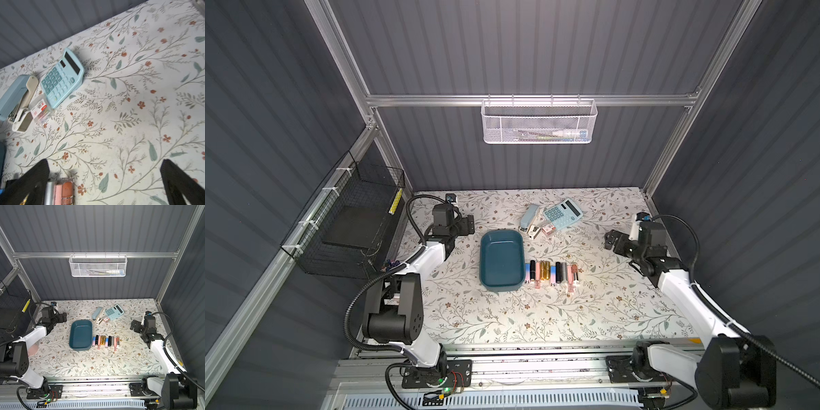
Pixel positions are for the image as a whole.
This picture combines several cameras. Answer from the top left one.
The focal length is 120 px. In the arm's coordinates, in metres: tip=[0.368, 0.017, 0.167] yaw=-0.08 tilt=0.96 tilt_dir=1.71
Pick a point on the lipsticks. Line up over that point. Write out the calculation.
Lipsticks: pixel (61, 192)
Where the gripper would land: (130, 164)
Offset right in the picture: about -0.141 m
Offset up in the picture: about -0.049 m
Picture right, in the arm's axes = (cos(yaw), sin(yaw)) = (cos(-0.08), sin(-0.08)) = (0.997, -0.080)
Picture up, in the arm's axes = (-sin(yaw), cos(yaw)) = (0.080, 0.997)
Move = offset right * picture right + offset up * picture up = -0.141 * (0.997, -0.080) + (-0.049) * (0.080, 0.997) = (-0.144, -0.038) m
Target = tip + move = (0.368, 0.017) + (-0.144, -0.038) = (0.224, -0.021) m
Length of the move = sqrt((-0.144)^2 + (-0.038)^2) = 0.149 m
Lined up to begin with (within 0.02 m)? 0.149 >= 0.02, so no
